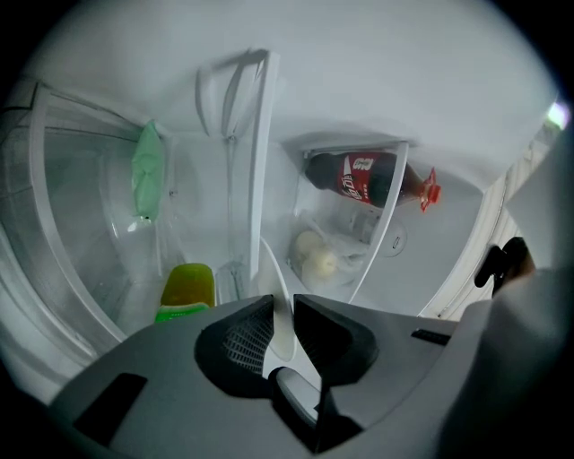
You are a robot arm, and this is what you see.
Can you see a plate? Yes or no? no
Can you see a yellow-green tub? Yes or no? yes
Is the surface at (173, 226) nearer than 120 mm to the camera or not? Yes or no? no
